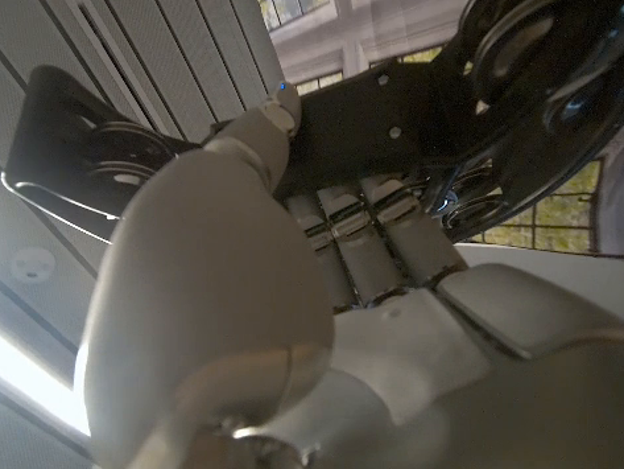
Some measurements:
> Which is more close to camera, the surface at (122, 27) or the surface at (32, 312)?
The surface at (32, 312), it seems.
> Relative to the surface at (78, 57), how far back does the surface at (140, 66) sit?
Looks like 16.0 centimeters.
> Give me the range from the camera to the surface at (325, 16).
Roughly 59.8 centimeters.
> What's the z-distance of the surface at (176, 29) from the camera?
It's roughly 124.1 centimeters from the lens.
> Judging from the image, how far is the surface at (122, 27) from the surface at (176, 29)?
Roughly 23.4 centimeters in a straight line.
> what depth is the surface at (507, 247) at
Maybe 64.2 centimeters.
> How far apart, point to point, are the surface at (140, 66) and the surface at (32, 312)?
Looks like 90.2 centimeters.
